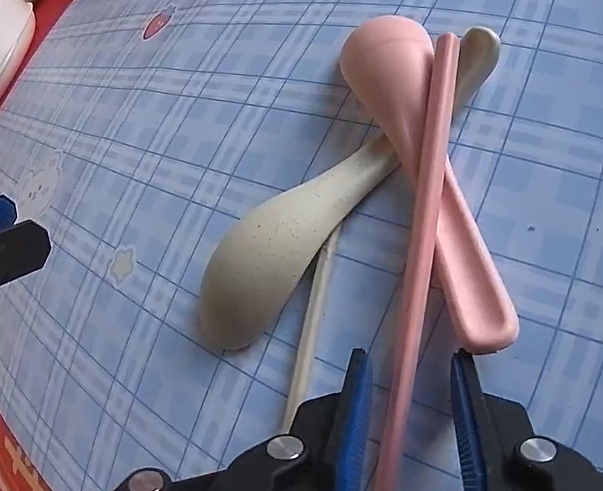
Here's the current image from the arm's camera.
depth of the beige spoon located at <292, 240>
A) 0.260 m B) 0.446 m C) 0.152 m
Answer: C
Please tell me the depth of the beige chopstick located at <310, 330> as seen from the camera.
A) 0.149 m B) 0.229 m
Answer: A
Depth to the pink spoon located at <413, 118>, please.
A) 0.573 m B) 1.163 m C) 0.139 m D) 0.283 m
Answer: C
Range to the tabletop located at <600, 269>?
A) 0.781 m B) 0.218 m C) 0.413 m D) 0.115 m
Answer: D
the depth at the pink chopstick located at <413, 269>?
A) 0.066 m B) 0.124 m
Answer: B
